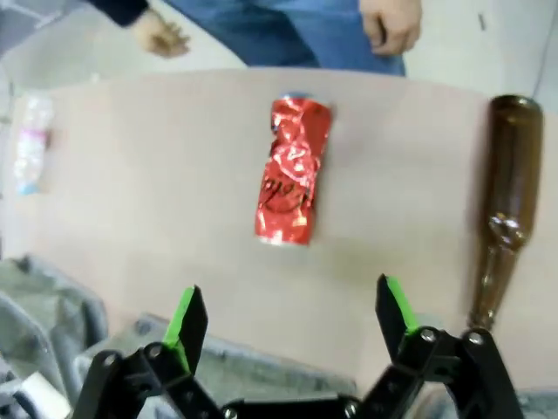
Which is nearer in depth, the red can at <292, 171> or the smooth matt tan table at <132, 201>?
The red can.
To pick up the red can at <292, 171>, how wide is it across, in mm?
37 millimeters.
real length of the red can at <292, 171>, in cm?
10.5 centimeters.
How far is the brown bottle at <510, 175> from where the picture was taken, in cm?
17.4 centimeters.
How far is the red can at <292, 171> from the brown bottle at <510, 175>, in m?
0.157 meters.
